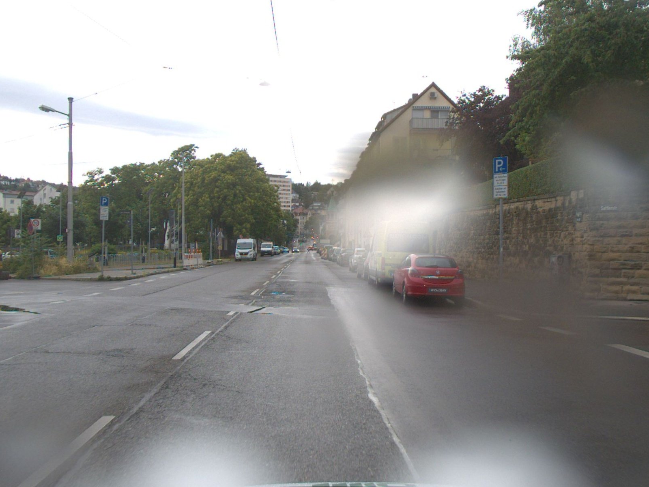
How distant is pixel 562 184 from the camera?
20794mm

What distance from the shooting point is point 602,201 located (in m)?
17.6

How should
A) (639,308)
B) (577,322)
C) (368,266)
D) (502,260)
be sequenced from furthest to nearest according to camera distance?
(368,266)
(502,260)
(639,308)
(577,322)

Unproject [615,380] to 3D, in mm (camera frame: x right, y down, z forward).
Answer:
(3230, 1446, 7236)

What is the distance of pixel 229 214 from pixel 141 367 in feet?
229

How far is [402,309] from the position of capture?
16.6 metres

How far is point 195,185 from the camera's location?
7923 cm

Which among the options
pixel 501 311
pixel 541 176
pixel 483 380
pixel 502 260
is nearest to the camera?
pixel 483 380

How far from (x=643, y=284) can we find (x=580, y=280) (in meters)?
1.79

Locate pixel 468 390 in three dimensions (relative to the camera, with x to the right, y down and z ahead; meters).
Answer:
(1.53, 1.49, 6.93)

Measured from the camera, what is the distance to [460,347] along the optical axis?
9.78 metres

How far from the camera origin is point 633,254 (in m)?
17.0

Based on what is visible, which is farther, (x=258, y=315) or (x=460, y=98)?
(x=460, y=98)

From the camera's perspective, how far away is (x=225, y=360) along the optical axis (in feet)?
29.0

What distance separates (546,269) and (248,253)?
54.2 metres

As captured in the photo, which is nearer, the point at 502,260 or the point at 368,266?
the point at 502,260

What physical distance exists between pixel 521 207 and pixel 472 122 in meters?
9.93

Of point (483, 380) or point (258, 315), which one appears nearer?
point (483, 380)

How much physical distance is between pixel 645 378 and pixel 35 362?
7.54 meters

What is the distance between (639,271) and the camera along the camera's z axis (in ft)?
55.3

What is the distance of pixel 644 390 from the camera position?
6797 mm

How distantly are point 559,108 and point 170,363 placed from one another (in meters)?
15.8

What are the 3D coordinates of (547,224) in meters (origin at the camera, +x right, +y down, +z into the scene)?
(7.27, -0.59, 21.31)
